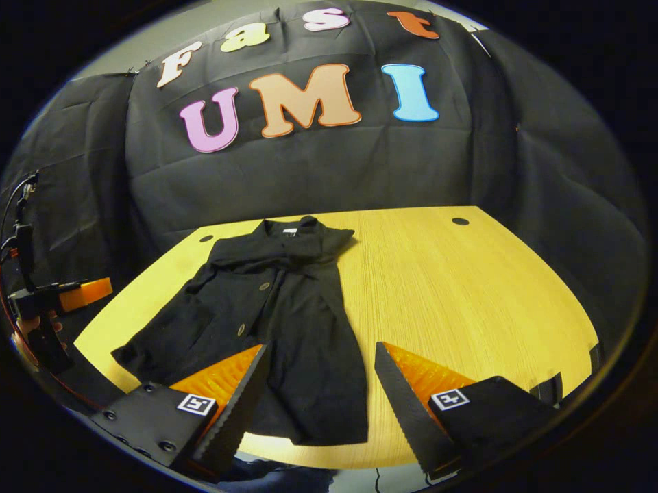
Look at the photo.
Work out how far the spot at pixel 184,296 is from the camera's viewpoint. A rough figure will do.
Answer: 37 centimeters
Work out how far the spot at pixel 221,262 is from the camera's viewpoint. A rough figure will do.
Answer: 45 centimeters
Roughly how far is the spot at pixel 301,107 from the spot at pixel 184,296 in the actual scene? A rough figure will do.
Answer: 74 centimeters
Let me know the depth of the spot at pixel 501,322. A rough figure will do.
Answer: 24 centimeters
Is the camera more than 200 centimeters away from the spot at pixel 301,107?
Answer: No
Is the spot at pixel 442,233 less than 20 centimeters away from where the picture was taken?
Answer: No
